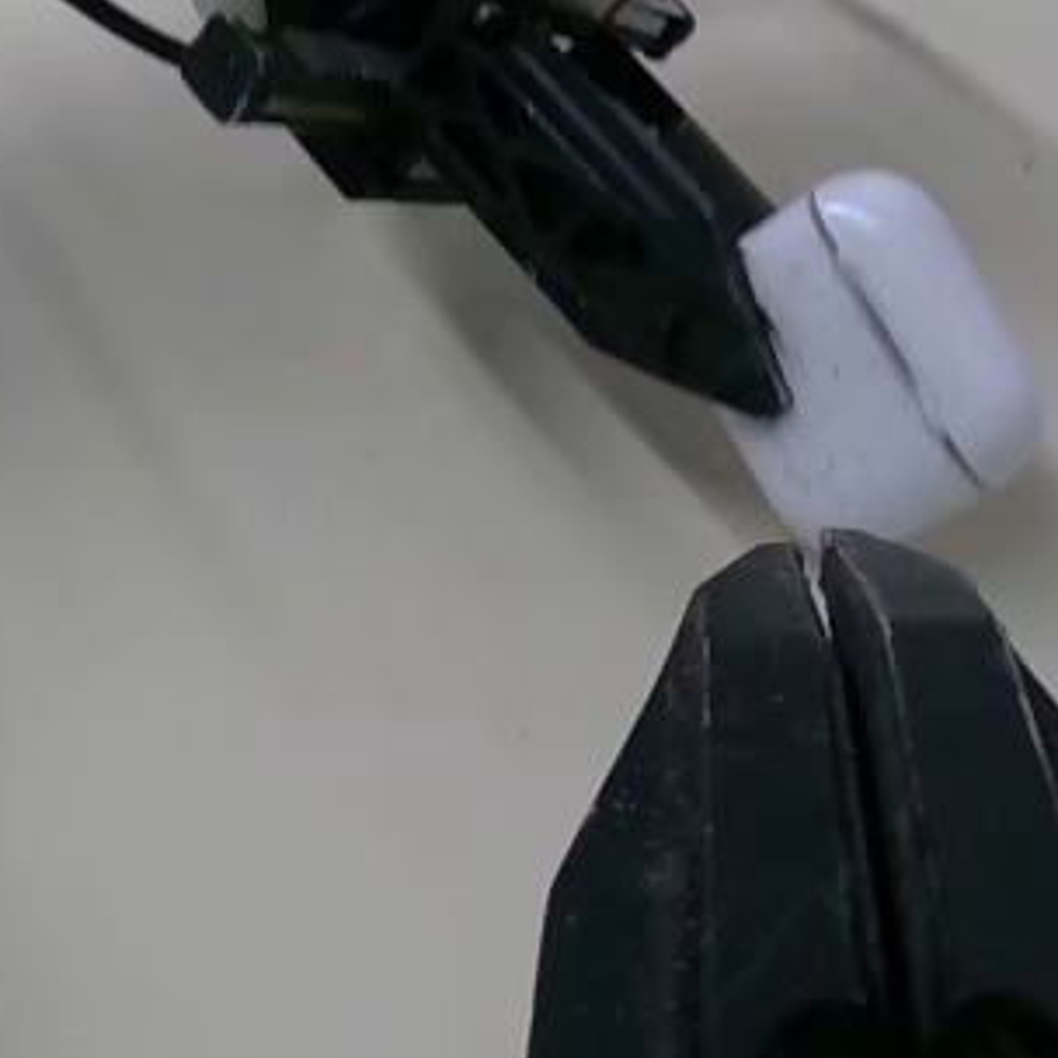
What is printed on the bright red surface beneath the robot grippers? The surface isn't red; it is a plain pale grey or off-white.
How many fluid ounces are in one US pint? 16 fluid ounces
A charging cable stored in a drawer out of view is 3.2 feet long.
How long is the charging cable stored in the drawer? 3.2 feet
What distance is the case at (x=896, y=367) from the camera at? 19.3 cm
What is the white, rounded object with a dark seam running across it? It looks like a small earbud charging case.
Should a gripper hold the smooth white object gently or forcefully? Gently
